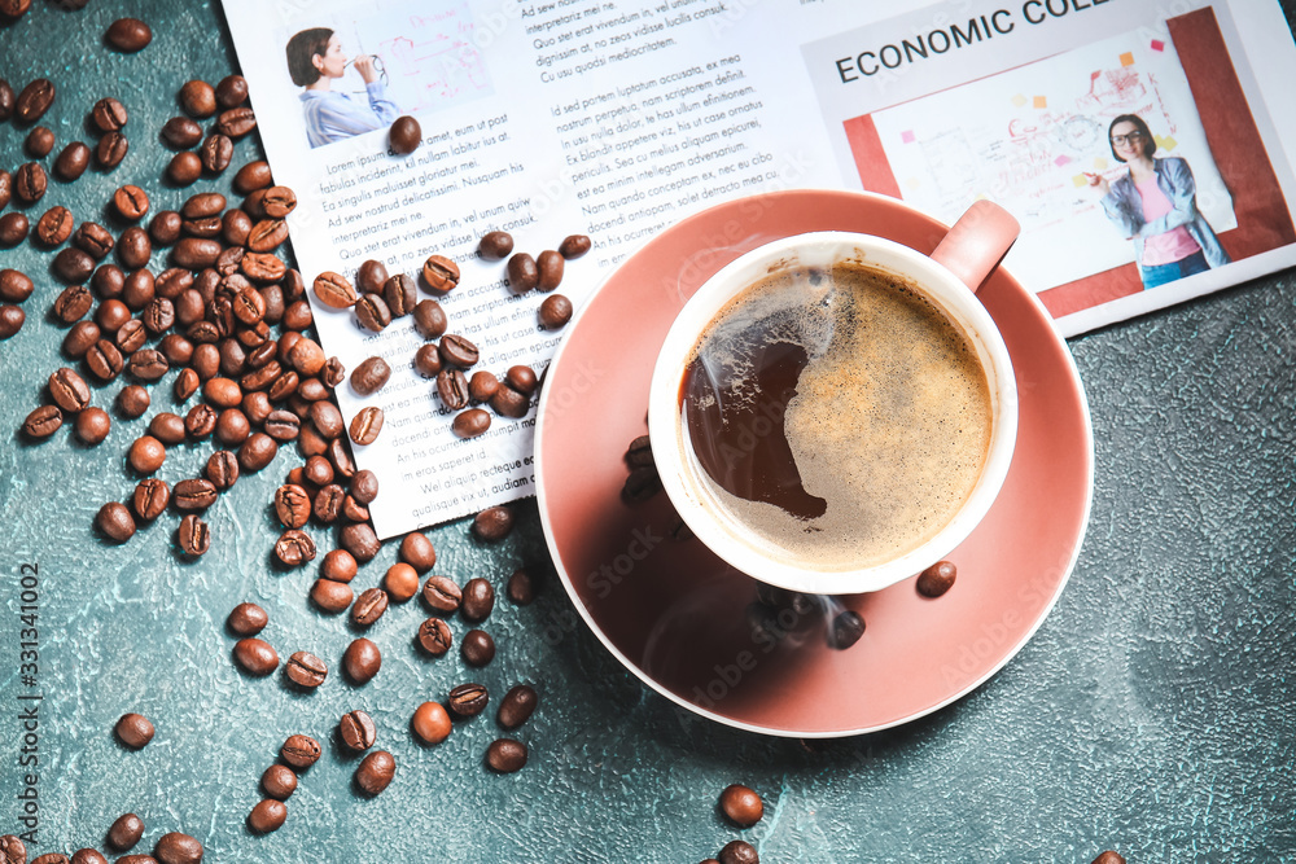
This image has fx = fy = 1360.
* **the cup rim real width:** 9.1 centimeters
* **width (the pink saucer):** 15.0 centimeters
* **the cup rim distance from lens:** 34.7 centimeters
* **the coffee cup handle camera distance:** 33.7 centimeters
